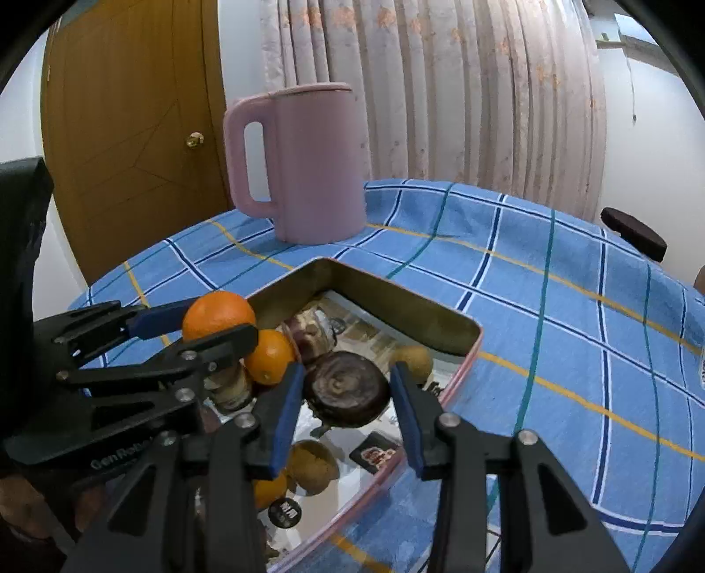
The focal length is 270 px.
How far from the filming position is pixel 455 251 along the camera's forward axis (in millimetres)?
303

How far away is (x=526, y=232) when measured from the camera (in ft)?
0.89

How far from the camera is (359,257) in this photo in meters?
0.31

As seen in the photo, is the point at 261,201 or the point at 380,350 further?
the point at 261,201

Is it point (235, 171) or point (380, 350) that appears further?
point (235, 171)

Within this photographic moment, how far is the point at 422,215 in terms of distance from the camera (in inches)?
14.01

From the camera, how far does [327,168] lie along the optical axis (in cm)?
30.3

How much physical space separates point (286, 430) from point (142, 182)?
3.416 ft

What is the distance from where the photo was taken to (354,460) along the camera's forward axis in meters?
0.13

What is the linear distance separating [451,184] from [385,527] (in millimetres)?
408

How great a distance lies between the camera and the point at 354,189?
1.109 ft

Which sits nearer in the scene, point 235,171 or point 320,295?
point 320,295

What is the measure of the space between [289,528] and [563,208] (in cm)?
220.7

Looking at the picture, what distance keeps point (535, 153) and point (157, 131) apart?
5.856ft

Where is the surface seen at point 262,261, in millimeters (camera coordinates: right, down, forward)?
(-102, -50, 326)

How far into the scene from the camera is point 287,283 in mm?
212

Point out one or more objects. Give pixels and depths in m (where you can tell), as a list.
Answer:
- brown kiwi (313, 467): 0.113 m
- wooden door (132, 132)
- dark brown round fruit (346, 390): 0.110 m

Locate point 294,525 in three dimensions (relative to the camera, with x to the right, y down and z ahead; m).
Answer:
(-0.026, 0.115, 0.102)
